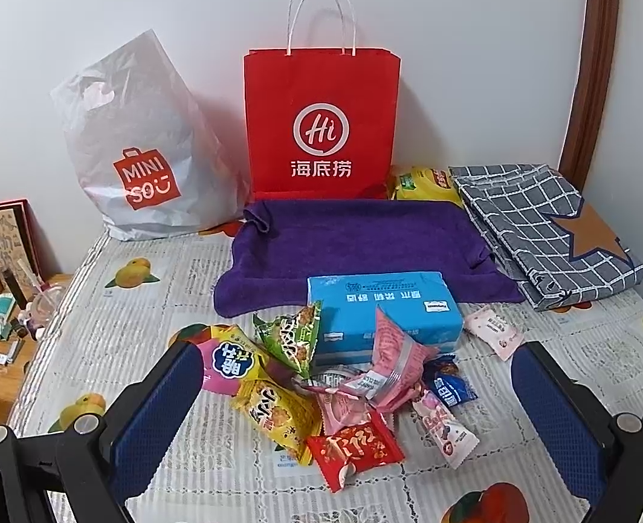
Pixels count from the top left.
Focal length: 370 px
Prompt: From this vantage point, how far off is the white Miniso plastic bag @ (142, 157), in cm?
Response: It's roughly 47.8 cm from the lens.

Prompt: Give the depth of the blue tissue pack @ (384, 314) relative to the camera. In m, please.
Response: It's about 0.334 m away.

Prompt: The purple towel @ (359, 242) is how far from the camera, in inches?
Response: It's 21.9 in away.

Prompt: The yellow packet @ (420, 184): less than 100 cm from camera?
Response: Yes

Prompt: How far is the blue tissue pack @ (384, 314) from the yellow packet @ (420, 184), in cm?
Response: Just about 36.5 cm.

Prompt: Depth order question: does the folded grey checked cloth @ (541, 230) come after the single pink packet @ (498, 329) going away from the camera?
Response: Yes

